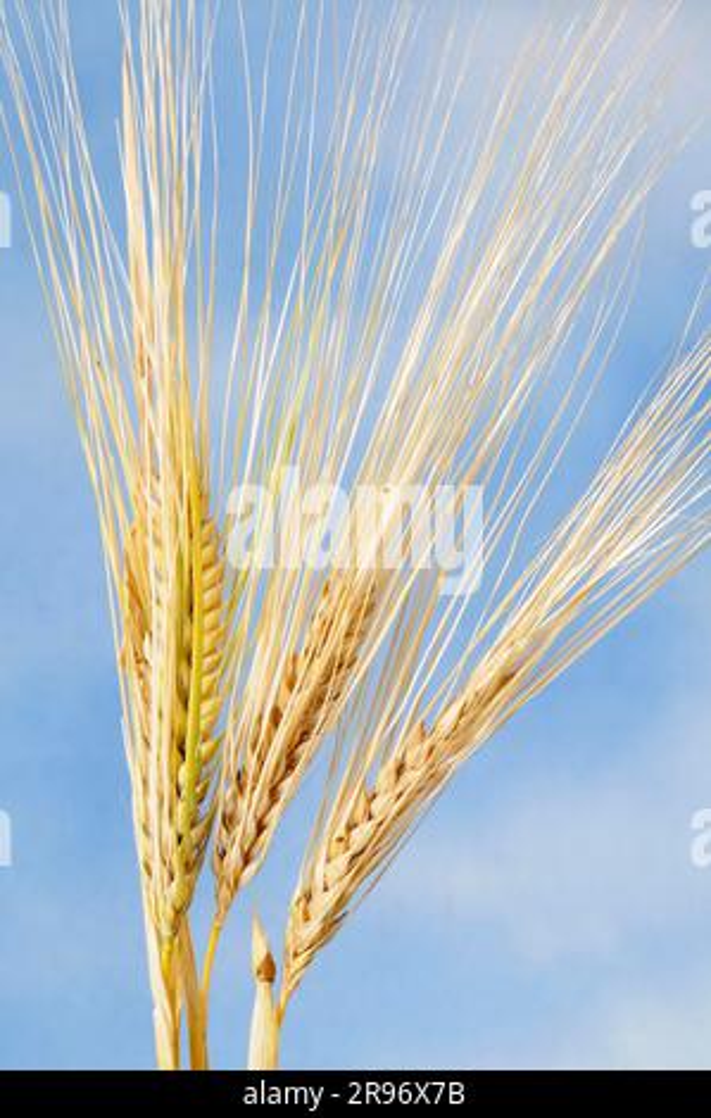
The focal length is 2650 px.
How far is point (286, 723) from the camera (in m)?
0.496
